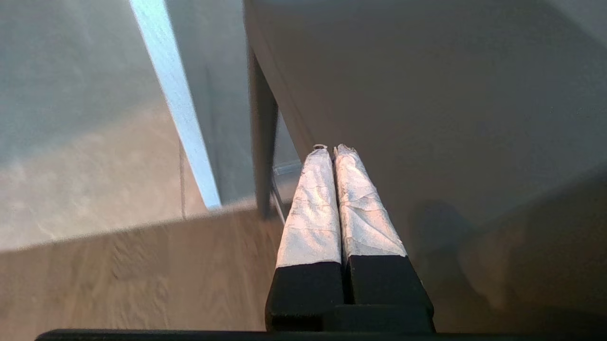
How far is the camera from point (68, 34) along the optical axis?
121.6cm

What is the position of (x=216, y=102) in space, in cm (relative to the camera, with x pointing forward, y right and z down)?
(108.9, -31.6, -25.3)

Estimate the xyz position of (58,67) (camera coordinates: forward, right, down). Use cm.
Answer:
(110.4, -90.1, -38.7)

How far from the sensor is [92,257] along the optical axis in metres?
0.75

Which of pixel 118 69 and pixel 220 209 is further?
pixel 118 69

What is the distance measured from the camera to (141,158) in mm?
921

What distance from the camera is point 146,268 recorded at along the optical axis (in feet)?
2.45

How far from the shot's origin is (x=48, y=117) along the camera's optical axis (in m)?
0.97

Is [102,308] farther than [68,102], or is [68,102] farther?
[68,102]

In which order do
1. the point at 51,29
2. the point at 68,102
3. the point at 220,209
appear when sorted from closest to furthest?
the point at 220,209
the point at 68,102
the point at 51,29

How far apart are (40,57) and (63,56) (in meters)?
0.07

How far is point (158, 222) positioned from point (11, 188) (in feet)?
1.37

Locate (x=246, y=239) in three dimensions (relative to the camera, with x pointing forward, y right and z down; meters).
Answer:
(0.811, -0.155, 0.174)

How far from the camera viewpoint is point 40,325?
0.66 m

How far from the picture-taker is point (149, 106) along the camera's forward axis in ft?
3.42

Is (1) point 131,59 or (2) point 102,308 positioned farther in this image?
(1) point 131,59

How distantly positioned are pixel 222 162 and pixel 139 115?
0.34m

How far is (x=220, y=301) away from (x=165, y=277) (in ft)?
0.49

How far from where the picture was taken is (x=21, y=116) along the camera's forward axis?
96.1 centimetres

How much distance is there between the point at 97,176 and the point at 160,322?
1.512 feet

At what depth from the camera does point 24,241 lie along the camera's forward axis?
2.465 feet

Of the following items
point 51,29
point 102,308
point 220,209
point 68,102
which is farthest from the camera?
point 51,29

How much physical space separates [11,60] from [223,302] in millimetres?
1181
